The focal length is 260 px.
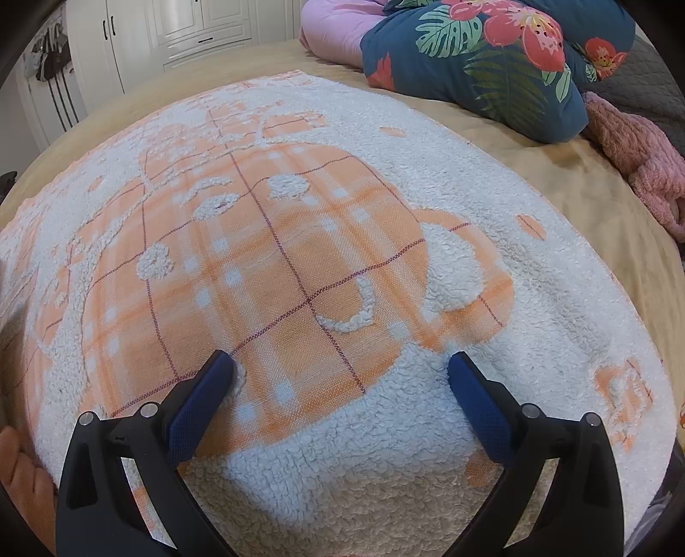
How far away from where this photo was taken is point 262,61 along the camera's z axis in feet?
1.677

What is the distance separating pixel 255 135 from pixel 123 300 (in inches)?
6.30

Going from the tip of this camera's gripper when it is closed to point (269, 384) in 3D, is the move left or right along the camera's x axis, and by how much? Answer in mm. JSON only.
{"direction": "left", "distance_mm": 27}

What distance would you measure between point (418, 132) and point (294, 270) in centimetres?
17.0

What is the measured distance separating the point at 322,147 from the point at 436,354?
15.4 centimetres

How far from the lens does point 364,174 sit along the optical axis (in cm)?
15.1

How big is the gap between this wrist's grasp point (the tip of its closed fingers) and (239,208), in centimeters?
9.6

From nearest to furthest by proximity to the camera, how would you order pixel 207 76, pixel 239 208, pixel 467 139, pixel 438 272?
1. pixel 438 272
2. pixel 239 208
3. pixel 467 139
4. pixel 207 76

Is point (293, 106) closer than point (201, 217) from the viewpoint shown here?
No

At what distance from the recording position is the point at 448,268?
11.4cm

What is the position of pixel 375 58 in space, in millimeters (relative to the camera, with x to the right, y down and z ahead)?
(52, -324, 278)

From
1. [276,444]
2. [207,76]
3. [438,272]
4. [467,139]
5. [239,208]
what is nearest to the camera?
[276,444]

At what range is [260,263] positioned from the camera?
0.378 feet

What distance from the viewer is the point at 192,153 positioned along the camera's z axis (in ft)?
0.570

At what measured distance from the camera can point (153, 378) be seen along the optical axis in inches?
3.27

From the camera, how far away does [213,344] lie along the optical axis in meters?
0.094

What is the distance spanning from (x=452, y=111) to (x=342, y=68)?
276 millimetres

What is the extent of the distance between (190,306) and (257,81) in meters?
0.419

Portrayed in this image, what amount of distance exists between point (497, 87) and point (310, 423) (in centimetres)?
35.5

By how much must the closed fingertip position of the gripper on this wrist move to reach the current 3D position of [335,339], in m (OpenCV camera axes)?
(-0.003, -0.015, -0.032)

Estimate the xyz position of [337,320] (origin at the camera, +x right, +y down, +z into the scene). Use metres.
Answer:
(-0.001, 0.015, 0.101)

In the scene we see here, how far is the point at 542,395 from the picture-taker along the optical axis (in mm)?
78

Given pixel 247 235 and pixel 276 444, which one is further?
pixel 247 235

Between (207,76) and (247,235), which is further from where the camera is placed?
(207,76)

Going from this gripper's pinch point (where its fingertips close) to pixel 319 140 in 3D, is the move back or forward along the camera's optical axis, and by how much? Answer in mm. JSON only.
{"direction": "forward", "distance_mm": 48}

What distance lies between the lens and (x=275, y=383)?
0.088m

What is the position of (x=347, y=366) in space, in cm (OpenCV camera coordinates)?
(0.3, 3.0, 9.2)
